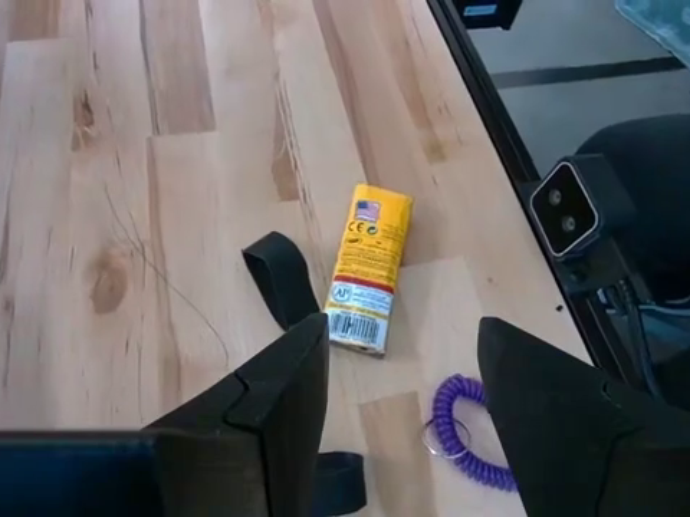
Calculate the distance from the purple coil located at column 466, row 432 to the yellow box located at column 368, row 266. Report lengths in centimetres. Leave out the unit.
9.8
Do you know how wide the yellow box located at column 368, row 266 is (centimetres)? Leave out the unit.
3.3
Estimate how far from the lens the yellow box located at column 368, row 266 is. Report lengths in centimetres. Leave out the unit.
25.1
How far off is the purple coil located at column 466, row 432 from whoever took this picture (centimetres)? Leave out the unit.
23.2
